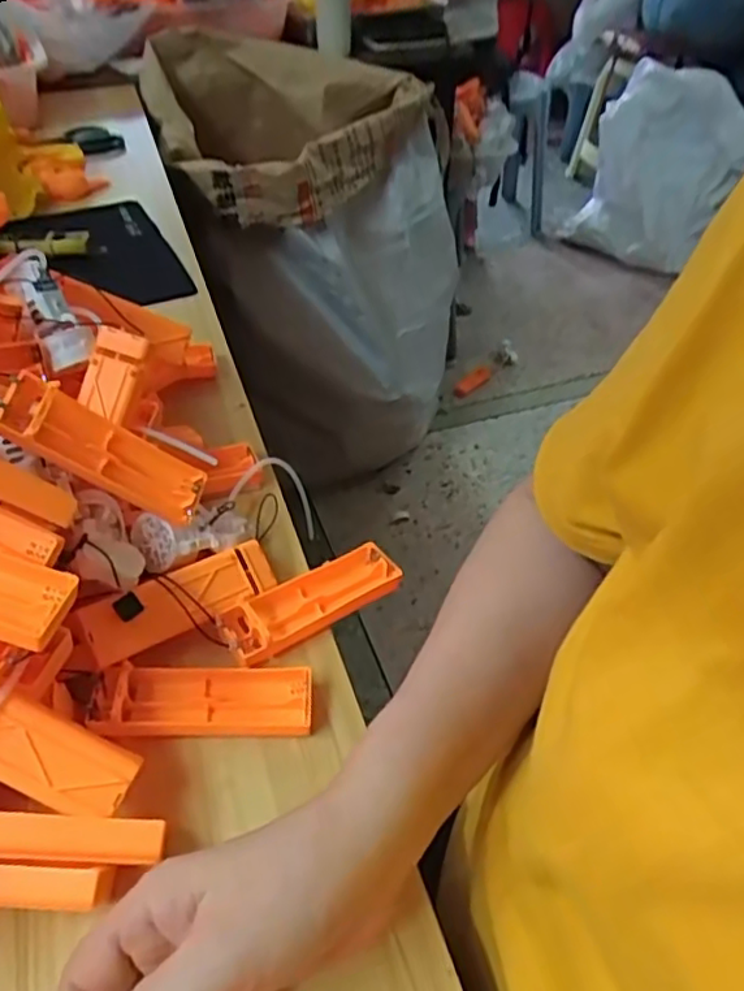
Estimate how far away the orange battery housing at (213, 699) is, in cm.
37.7
